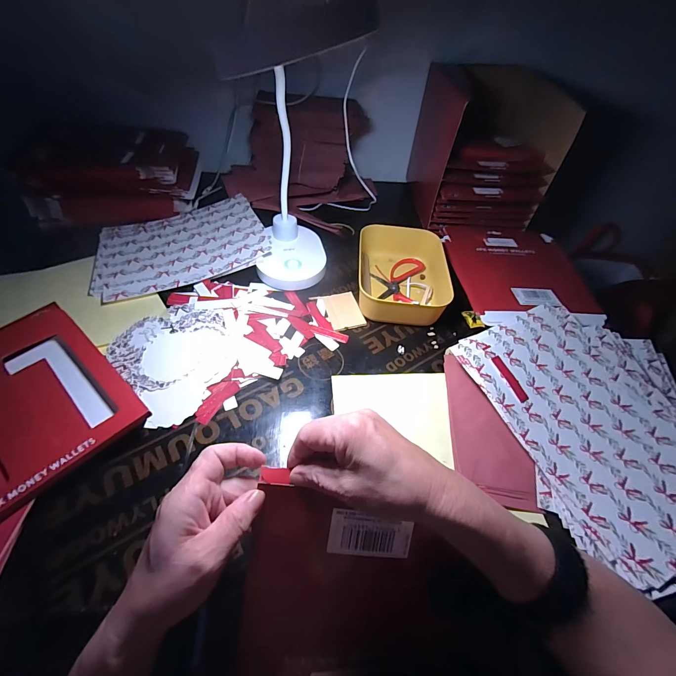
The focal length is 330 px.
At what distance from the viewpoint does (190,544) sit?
0.223 m

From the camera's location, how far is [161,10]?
613 mm

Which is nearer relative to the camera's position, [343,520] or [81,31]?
[343,520]

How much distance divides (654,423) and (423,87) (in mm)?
720

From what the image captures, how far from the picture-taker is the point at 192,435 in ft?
1.244

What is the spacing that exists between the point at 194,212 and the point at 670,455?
78.3 centimetres

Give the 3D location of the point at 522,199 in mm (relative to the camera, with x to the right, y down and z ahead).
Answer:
(356, -268, 643)

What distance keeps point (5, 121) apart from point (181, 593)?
2.409 ft

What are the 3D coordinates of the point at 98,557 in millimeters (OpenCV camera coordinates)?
(-217, 199, 303)

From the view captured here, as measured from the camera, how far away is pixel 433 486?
22.5 cm

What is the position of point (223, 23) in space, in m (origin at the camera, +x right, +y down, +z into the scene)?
(-0.230, -0.631, 0.668)

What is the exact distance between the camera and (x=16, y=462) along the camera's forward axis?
0.309 m

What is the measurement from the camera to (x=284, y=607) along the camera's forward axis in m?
0.302

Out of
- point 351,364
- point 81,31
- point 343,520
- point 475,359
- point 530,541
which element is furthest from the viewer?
point 81,31

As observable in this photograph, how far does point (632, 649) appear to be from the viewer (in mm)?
208

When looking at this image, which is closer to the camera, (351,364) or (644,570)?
(644,570)

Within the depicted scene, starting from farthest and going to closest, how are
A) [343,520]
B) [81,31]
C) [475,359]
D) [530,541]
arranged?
[81,31] > [475,359] > [343,520] > [530,541]

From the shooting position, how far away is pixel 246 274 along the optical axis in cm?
54.7

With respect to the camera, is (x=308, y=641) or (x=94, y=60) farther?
(x=94, y=60)

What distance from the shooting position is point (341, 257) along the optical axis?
1.982 feet

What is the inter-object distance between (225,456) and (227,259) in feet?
1.217

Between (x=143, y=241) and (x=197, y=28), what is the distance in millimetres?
454

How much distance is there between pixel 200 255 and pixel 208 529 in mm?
446
